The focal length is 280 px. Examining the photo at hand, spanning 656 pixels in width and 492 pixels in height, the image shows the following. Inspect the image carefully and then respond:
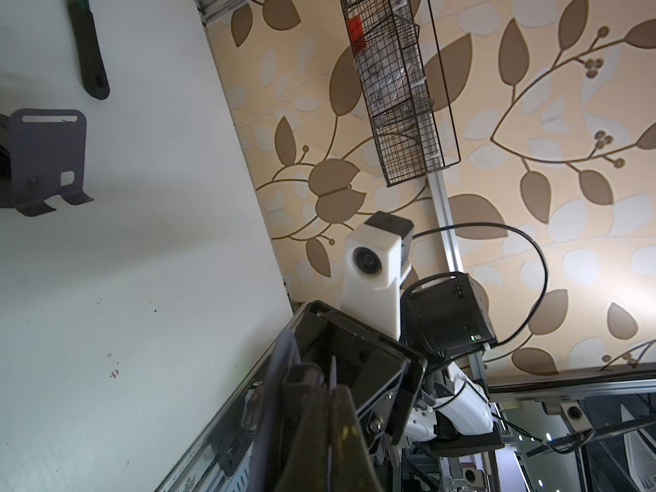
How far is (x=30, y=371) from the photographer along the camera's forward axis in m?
0.242

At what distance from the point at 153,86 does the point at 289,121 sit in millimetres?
316

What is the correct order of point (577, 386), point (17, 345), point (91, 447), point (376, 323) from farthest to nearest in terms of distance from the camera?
point (577, 386)
point (91, 447)
point (17, 345)
point (376, 323)

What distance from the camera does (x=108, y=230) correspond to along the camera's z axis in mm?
332

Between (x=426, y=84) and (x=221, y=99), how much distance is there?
44.4 centimetres

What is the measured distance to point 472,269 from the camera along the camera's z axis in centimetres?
64.5

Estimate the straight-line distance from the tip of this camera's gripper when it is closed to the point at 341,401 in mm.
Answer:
14

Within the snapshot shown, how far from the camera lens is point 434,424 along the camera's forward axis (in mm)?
453

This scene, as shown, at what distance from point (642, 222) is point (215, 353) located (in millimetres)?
841

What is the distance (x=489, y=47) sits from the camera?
549mm

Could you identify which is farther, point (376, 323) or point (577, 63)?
point (577, 63)

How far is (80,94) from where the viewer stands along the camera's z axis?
336 millimetres

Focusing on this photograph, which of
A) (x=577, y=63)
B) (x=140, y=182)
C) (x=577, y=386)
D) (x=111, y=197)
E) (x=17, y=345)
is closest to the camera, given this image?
(x=17, y=345)

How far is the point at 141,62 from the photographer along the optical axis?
16.98 inches

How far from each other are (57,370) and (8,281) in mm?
86

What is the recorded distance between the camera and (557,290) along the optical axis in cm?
60.7

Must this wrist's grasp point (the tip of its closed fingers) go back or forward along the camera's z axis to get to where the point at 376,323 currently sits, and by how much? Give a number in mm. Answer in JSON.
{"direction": "forward", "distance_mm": 115}

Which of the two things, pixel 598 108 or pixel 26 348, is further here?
pixel 598 108

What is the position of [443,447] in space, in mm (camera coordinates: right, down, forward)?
(194, 318, 460)

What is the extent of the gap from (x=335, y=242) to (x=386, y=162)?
0.233m

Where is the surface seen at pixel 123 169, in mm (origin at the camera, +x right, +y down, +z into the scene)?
(-270, -95, 365)

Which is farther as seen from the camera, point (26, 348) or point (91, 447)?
point (91, 447)

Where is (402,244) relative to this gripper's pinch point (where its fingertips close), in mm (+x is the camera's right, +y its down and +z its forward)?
(46, -51, 80)

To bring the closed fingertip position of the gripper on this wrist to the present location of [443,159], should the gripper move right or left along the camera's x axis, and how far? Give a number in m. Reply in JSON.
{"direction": "right", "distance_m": 0.246}

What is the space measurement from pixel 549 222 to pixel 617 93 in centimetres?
24.4

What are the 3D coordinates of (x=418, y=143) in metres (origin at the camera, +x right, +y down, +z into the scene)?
(0.196, -0.207, 0.590)

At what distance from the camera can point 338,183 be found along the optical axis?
69.8 cm
